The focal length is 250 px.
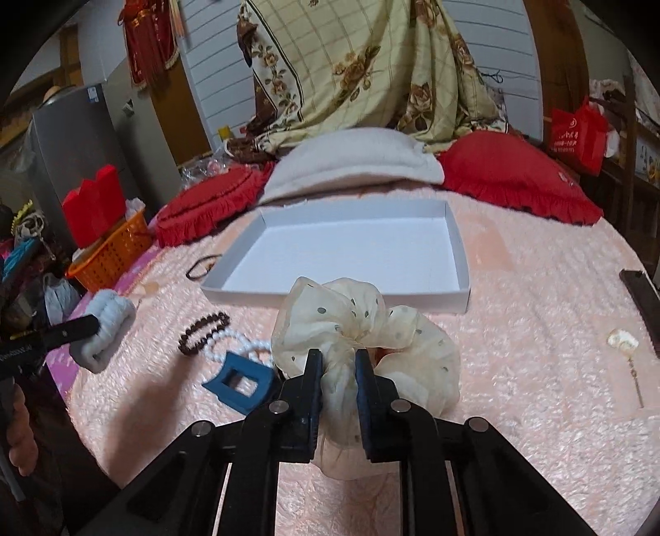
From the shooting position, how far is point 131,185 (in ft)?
3.59

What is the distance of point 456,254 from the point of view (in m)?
0.29

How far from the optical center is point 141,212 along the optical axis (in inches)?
22.79

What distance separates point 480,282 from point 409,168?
11.14 inches

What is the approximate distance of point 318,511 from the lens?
135 millimetres

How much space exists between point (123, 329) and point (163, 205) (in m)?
1.89

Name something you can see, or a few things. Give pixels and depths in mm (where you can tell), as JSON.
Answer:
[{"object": "white pearl bracelet", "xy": [231, 346]}, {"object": "brown bead bracelet", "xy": [202, 330]}, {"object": "dark phone", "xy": [644, 297]}, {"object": "orange basket", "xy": [111, 252]}, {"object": "cream dotted scrunchie", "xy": [363, 326]}, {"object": "empty white tray", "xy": [351, 256], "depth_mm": 342}]

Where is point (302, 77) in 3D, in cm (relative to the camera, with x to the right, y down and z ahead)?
(-12.8, -91.4, 78.8)

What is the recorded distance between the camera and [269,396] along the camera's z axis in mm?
204

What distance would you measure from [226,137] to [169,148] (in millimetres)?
502

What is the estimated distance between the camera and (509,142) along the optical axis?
15.20 inches

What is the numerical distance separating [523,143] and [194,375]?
2.407 ft

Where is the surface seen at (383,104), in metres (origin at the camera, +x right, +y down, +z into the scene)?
(0.180, -0.670, 0.710)

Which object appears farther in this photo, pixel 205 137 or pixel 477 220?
pixel 205 137

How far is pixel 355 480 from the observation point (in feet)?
0.49

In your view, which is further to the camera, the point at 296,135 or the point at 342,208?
the point at 296,135

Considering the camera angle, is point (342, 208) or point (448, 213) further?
point (342, 208)

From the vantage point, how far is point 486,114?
68.8 centimetres
